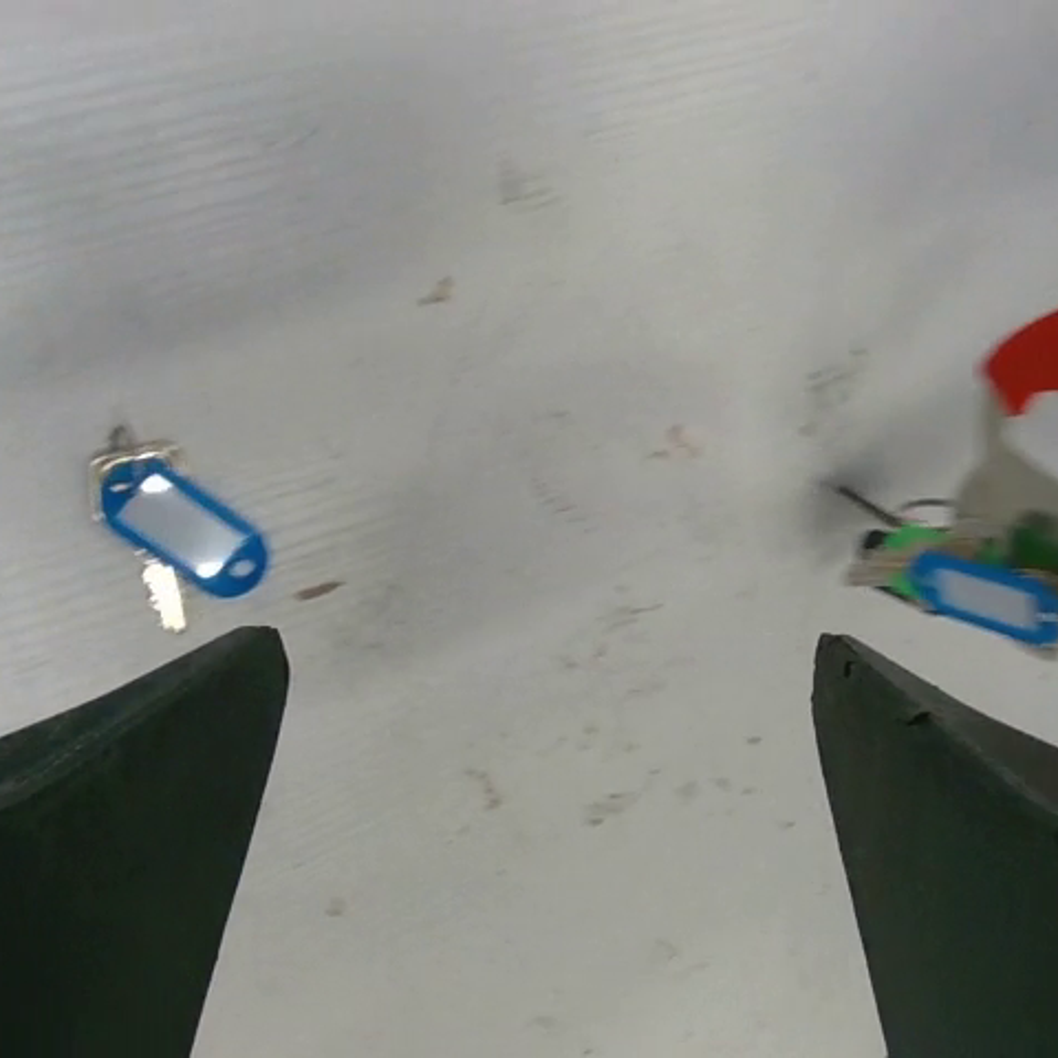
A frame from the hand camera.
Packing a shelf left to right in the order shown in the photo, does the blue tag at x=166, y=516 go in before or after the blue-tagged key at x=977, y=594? before
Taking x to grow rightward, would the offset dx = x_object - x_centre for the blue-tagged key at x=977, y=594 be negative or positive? positive
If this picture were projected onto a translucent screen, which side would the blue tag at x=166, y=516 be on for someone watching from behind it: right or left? right
